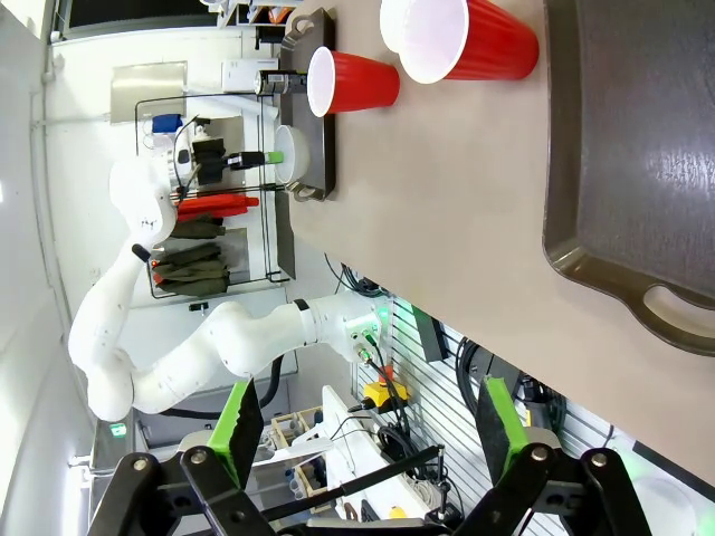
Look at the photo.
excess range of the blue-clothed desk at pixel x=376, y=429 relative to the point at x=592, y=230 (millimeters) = not in view
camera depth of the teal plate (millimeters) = not in frame
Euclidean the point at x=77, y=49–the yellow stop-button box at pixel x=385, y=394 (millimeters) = 4342
